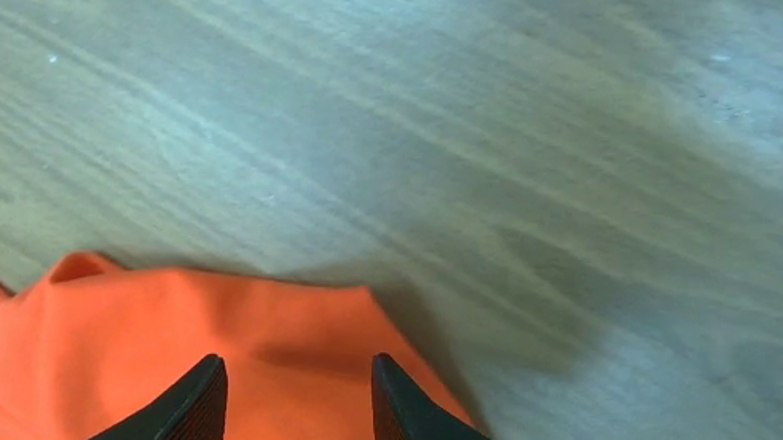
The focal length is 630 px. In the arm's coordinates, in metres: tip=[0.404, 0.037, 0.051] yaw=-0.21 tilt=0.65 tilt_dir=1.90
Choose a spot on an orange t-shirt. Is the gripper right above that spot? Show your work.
Orange t-shirt: at (286, 428)
Spot straight below the gripper: (334, 328)
Gap right in the image ≈ -0.013 m
Gap up in the image ≈ -0.030 m
Image right, in the arm's axes = (cos(yaw), sin(yaw)) = (cos(-0.21), sin(-0.21)) = (0.978, -0.208)
Image up, in the arm's axes = (-sin(yaw), cos(yaw)) = (0.208, 0.978)
Move = gap right * image right + gap up * image up = -0.013 * (0.978, -0.208) + (-0.030) * (0.208, 0.978) = (-0.019, -0.027) m
Target = tip + move = (0.404, 0.037) + (-0.019, -0.027) = (0.385, 0.010) m
Distance to move = sqrt((-0.019)^2 + (-0.027)^2) = 0.033 m
Lined up (within 0.02 m)? 0.033 >= 0.02, so no
